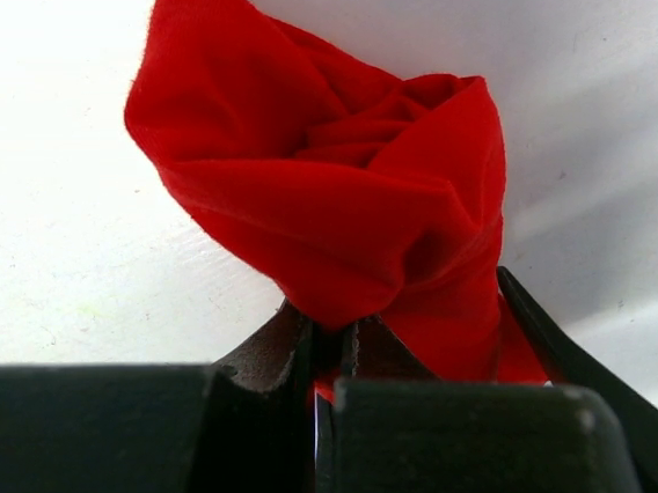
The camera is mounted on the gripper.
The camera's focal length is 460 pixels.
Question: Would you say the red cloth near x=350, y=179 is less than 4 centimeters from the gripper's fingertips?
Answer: nope

